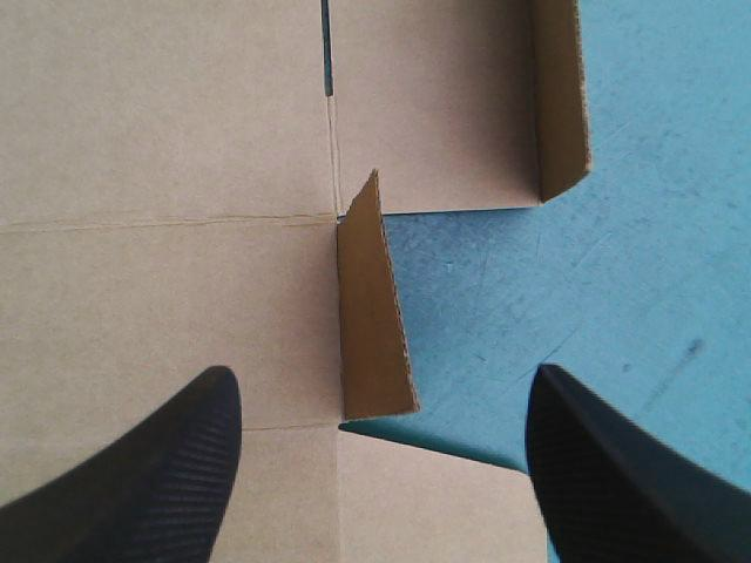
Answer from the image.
**sideways move needed to align with the box located at 181,163 (centimetres)? Just the number. Count right as positive.**
-9.4

**Along the line the hand is pointing, how far ahead of the fingertips does the box located at 181,163 lie (centimetres)? Just the number.**
17.3

